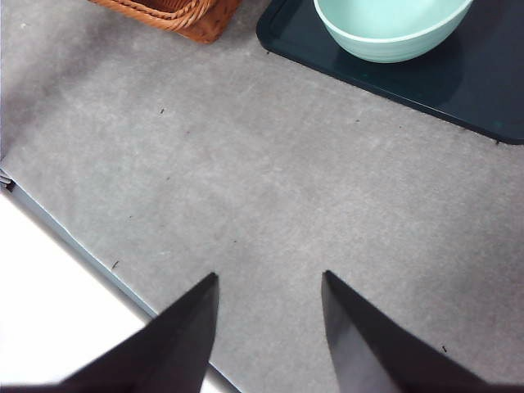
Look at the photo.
If this photo were printed as a transparency, would the dark tray at pixel column 467, row 82 appear on the right or left when viewed face-up? right
Is the teal bowl at pixel column 379, row 30's pixel x-coordinate less than half the image width? no
